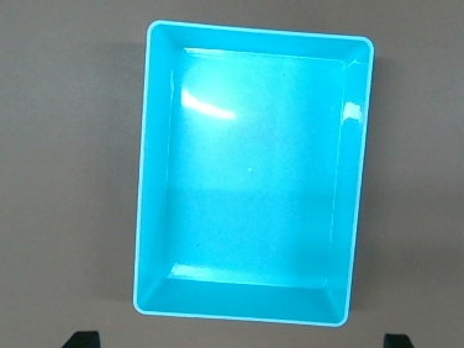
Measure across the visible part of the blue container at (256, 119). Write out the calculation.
Physical size ≈ 32.3 cm
Edge pixels: (242, 318), (261, 29)
Apparent size = √((261 - 242)² + (318 - 29)²) = 290 px
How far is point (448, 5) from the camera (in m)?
0.607
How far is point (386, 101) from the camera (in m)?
0.618
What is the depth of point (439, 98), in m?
0.619
